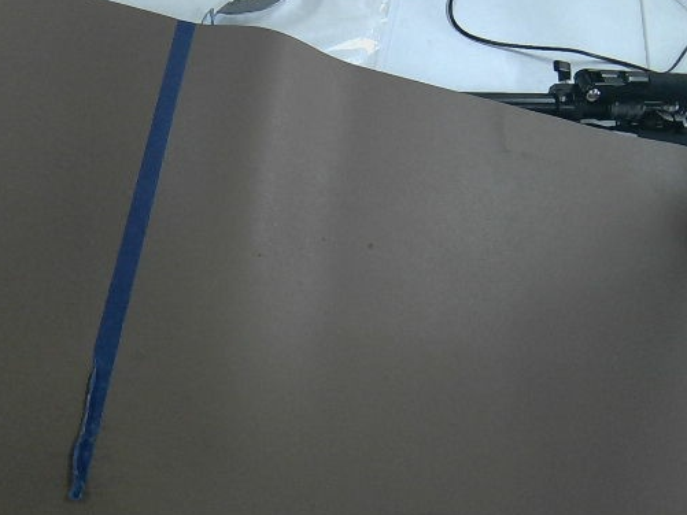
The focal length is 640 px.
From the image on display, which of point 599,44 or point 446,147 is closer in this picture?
point 446,147

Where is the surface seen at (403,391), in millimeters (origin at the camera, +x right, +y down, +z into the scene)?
(31, 68, 327)

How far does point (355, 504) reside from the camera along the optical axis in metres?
0.303

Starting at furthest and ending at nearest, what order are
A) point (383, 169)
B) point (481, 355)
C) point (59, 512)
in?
point (383, 169) → point (481, 355) → point (59, 512)

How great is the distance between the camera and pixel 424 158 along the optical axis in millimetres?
377

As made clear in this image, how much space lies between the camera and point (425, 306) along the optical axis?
34.6cm

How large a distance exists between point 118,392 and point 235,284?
0.073m

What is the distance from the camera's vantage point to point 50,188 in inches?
12.41

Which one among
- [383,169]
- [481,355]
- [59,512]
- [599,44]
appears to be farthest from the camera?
[599,44]

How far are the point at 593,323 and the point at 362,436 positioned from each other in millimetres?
155

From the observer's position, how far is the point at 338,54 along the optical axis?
51.6 centimetres

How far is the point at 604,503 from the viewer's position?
13.21 inches

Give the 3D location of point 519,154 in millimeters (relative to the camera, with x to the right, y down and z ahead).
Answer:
(110, -65, 397)

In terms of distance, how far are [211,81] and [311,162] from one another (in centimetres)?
7.2

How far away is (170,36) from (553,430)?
0.304 m

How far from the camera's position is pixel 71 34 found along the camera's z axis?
345 mm

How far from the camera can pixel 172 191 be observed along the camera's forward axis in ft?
1.084

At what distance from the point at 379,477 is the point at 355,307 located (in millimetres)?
84

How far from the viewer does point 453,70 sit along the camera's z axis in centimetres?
54.4

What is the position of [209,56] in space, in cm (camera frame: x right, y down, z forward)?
(-7.6, -11.4, 36.2)

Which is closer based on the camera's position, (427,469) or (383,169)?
(427,469)

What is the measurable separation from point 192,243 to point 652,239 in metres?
0.284

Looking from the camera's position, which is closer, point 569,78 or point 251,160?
point 251,160
